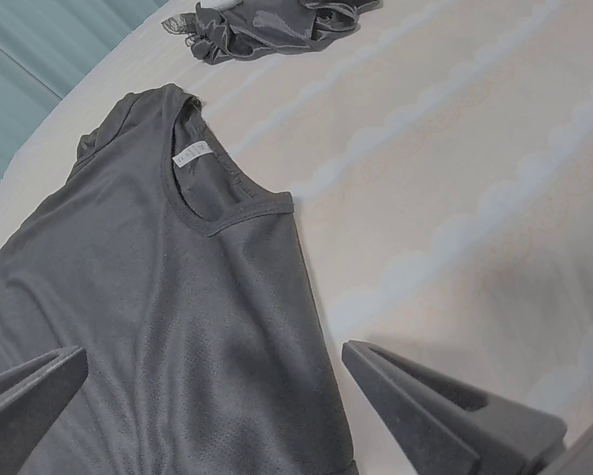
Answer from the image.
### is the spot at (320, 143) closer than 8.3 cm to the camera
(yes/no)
no

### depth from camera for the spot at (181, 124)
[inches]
9.7 in

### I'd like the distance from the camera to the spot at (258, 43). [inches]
10.1 in

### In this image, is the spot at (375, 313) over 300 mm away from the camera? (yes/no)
no

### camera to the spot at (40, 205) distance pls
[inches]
12.6 in

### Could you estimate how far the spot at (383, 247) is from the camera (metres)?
0.138 m

